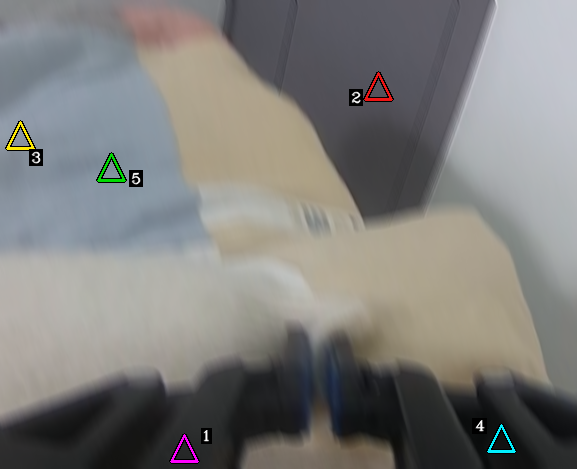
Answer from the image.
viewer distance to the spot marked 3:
250mm
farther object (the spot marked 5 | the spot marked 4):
the spot marked 5
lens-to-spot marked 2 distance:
872mm
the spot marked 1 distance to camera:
68mm
